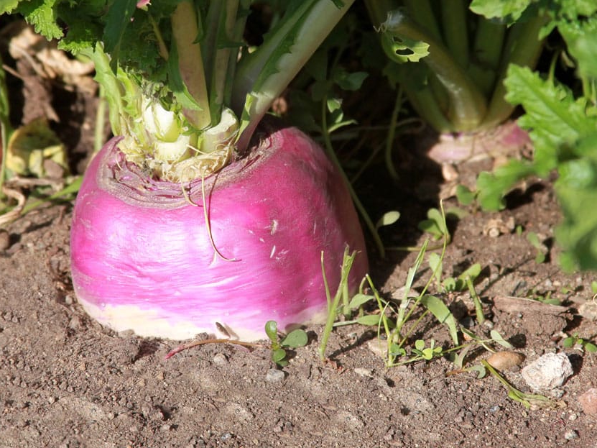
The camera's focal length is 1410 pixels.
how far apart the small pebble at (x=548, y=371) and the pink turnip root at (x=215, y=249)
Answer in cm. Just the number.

13.3

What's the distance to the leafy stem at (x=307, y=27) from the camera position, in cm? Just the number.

54.1

